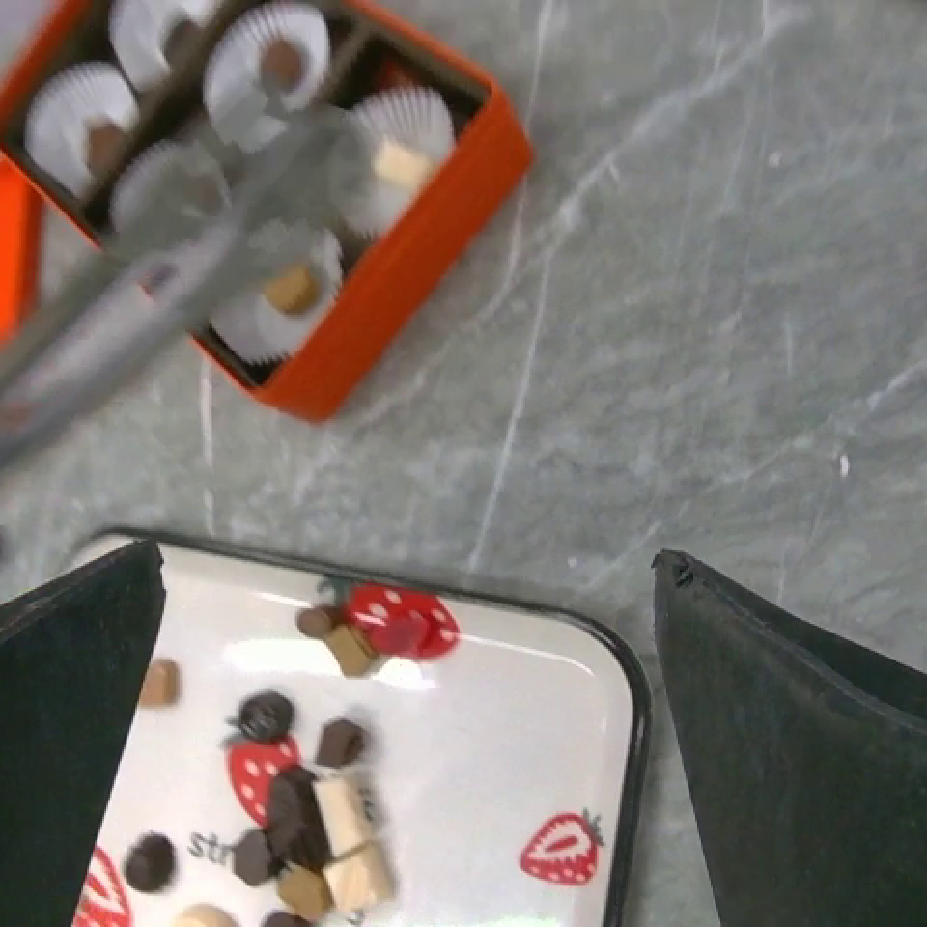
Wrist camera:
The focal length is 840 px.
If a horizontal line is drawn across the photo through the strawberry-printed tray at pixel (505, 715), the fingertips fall above it.
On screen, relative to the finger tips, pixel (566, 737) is lower.
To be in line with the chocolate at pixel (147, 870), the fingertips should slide 15 centimeters left.
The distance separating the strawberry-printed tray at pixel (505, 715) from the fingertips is 28 centimeters.
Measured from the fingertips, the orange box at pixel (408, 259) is 31 centimeters away.
